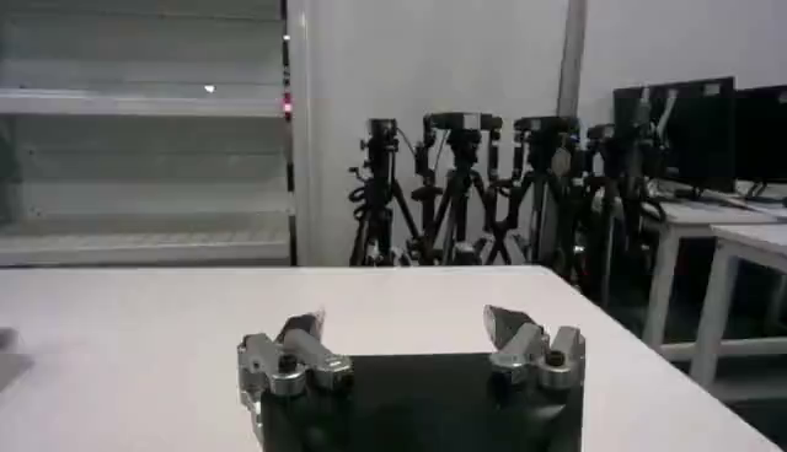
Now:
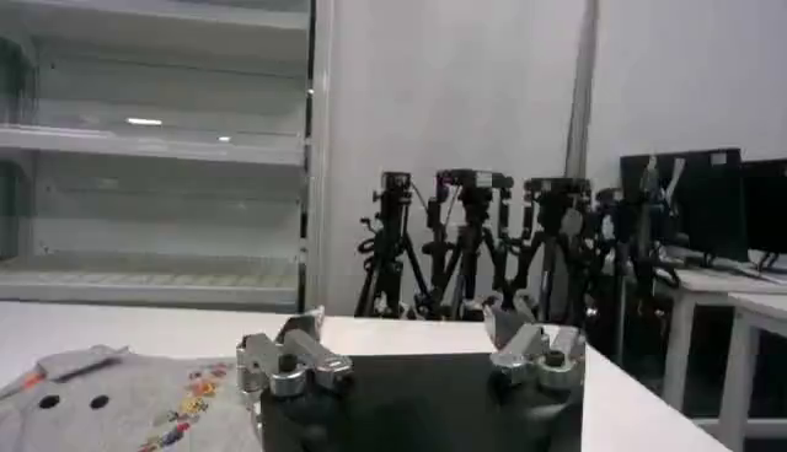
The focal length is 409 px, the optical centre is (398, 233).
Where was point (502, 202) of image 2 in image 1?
[491, 143]
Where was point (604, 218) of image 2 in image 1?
[594, 155]
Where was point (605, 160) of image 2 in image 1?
[598, 94]
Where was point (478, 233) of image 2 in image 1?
[468, 177]
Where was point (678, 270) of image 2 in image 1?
[664, 204]
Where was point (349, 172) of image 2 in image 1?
[336, 120]
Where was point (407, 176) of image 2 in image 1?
[393, 122]
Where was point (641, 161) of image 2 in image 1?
[633, 94]
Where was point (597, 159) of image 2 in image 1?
[589, 94]
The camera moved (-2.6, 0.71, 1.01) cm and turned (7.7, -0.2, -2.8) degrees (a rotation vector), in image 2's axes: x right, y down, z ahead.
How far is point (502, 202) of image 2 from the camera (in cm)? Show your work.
In image 1: (491, 143)
Lens distortion: small
Without the rotation = (491, 143) rotated by (-7.7, 0.2, 2.8) degrees = (494, 204)
Parallax in x = 494 - 502 = -8 px, too small to triangulate
Depth by eye ≈ 137.9 cm
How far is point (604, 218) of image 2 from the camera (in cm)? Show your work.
In image 1: (594, 155)
Lens distortion: small
Without the rotation = (594, 155) rotated by (-7.7, 0.2, 2.8) degrees = (595, 220)
Parallax in x = 595 - 604 = -9 px, too small to triangulate
Depth by eye ≈ 139.7 cm
